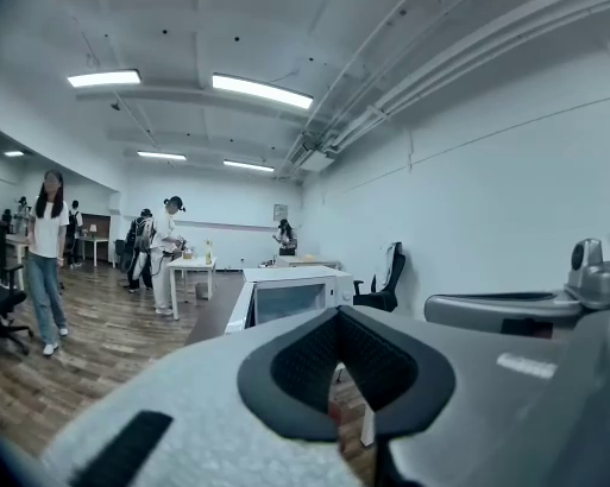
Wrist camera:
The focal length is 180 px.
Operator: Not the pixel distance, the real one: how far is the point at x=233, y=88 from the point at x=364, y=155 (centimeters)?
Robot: 239.4 cm
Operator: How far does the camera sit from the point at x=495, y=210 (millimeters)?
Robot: 1108 mm
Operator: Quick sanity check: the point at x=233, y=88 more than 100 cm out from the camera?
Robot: yep
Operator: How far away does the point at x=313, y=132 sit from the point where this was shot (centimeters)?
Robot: 329.5 cm
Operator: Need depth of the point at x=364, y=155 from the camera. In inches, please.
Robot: 116.1 in
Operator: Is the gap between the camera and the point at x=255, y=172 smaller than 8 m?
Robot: yep
